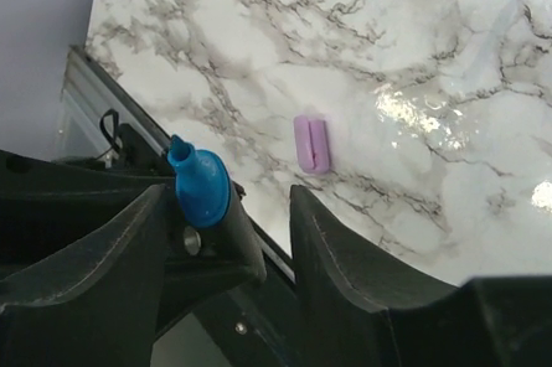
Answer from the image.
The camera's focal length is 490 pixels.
Given the purple cap at x=309, y=130 and the blue cap at x=201, y=175, return the one farther from the camera.

purple cap

gripper aperture needed for the blue cap at x=201, y=175 (millimeters)? Leave out the unit.

15

How long would the blue cap at x=201, y=175 be if I held it up to a ruler (millimeters)? Leave out the unit.

24

